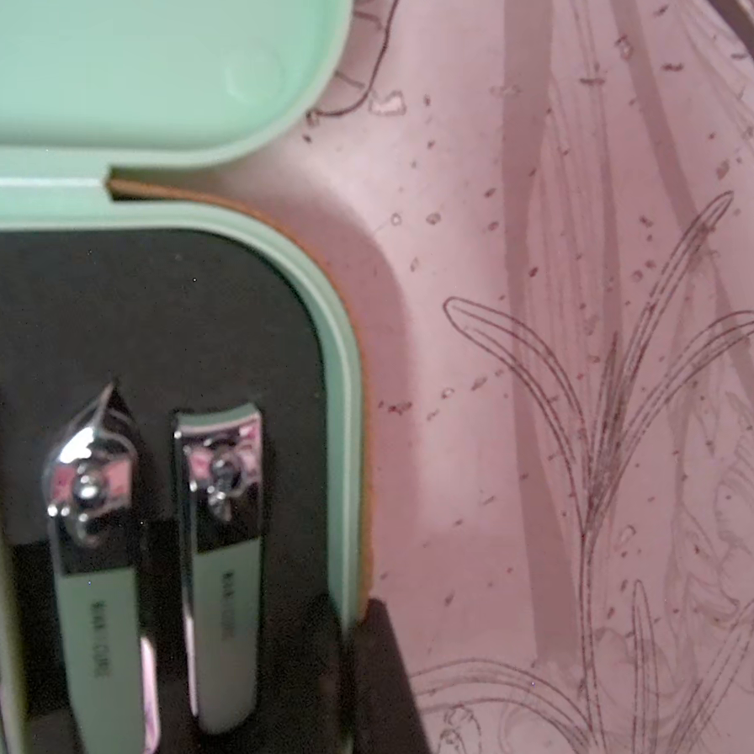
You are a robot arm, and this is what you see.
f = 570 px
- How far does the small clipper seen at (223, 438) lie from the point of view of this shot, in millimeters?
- 83 mm
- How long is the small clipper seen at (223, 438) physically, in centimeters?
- 5.1 cm
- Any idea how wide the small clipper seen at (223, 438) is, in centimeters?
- 1.2 cm
